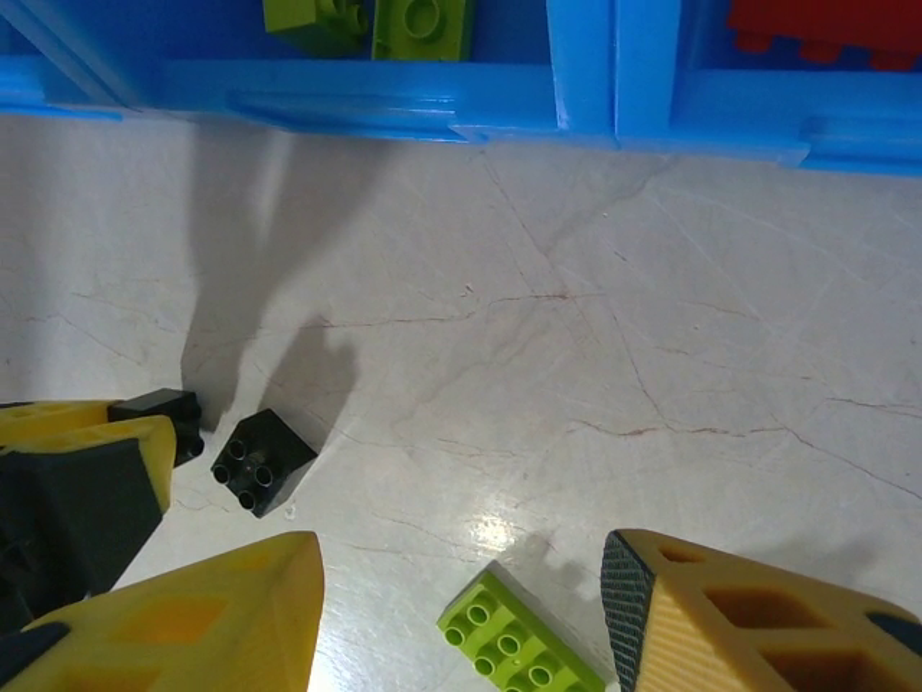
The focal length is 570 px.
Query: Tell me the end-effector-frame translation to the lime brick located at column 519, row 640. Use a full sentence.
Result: Reaching the lime brick located at column 519, row 640 means the fingers travel 2.3cm right, 12.2cm down and 7.6cm forward.
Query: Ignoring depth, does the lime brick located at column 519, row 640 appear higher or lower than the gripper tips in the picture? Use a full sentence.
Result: In the picture, the lime brick located at column 519, row 640 appears lower than the gripper tips.
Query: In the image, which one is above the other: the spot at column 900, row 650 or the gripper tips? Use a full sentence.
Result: The gripper tips appear above the spot at column 900, row 650 in the image.
